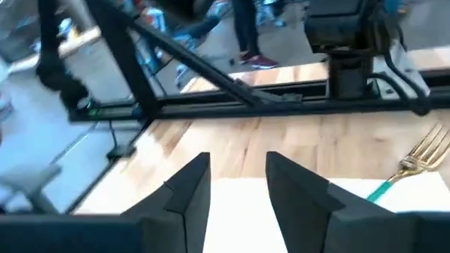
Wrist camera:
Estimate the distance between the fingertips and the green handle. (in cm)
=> Approximately 19.6 cm.
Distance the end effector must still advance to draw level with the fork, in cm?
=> Approximately 13.0 cm.
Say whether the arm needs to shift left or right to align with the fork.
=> Right.
